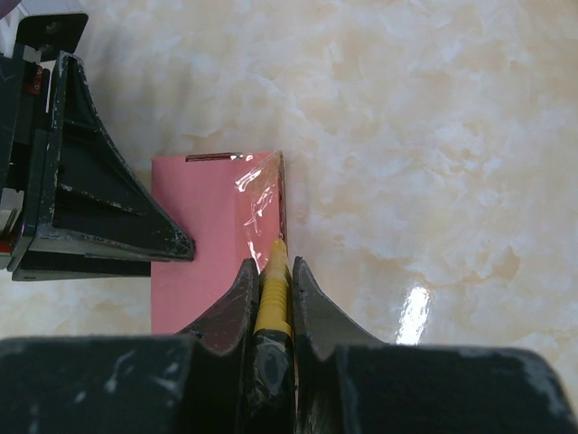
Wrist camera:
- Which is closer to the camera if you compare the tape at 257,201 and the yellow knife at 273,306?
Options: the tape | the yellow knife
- the yellow knife
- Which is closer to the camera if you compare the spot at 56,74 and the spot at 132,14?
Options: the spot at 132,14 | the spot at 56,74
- the spot at 56,74
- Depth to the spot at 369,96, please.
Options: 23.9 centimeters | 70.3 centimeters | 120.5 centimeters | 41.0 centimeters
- 23.9 centimeters
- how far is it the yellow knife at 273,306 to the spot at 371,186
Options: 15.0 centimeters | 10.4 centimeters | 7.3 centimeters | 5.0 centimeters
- 15.0 centimeters
